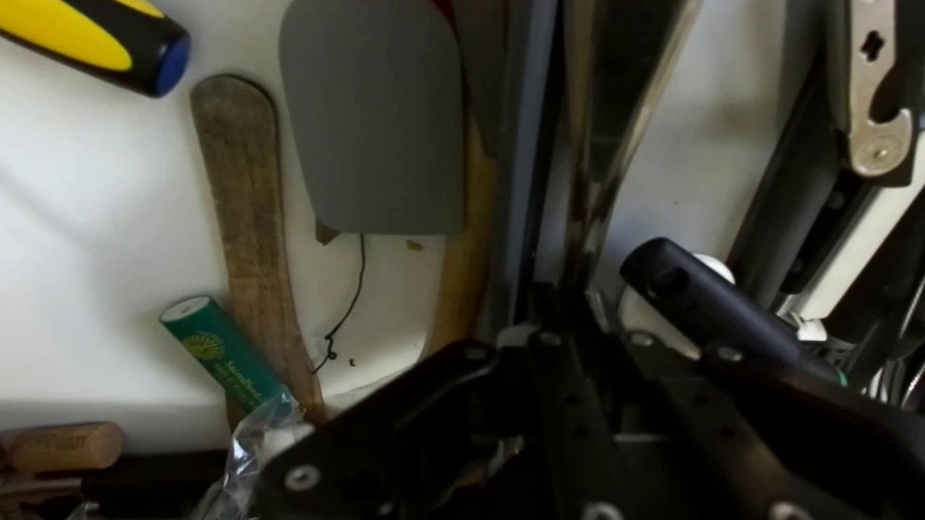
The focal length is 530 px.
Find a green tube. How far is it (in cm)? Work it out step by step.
Position in the image: (197, 322)
Edge pixels: (179, 302), (270, 398)
Size in the image = sqrt((270 - 179)^2 + (398 - 302)^2) = 132 px
Actual size: about 5.6 cm
Distance from the camera = focal length * actual size / size in the image = 530 * 5.6 / 132 = 22.5 cm
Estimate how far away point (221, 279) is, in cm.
21.5
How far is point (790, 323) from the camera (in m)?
0.225
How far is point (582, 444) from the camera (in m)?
0.084
